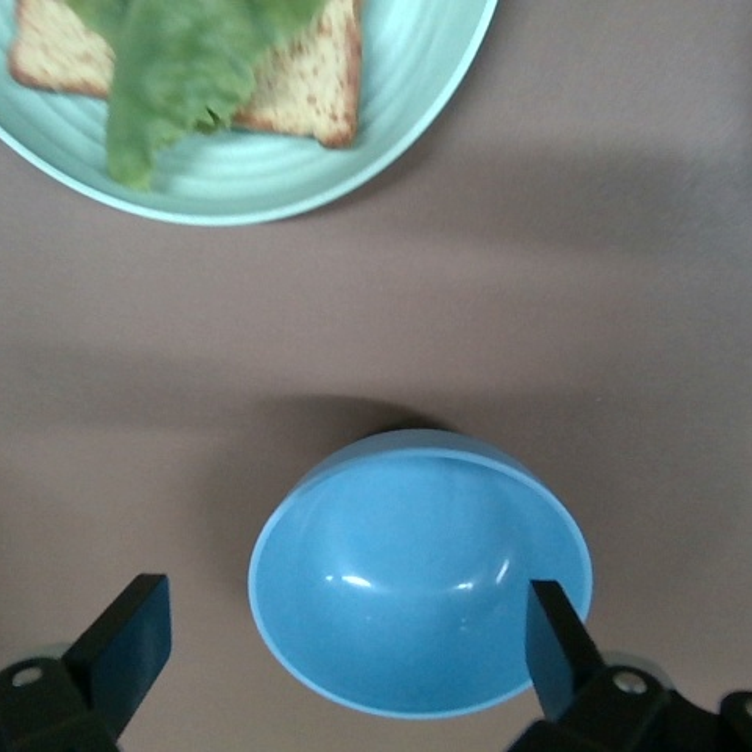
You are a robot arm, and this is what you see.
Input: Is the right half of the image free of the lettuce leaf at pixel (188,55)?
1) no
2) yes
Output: 2)
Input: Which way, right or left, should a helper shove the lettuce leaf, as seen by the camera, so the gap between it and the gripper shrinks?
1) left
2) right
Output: 2)
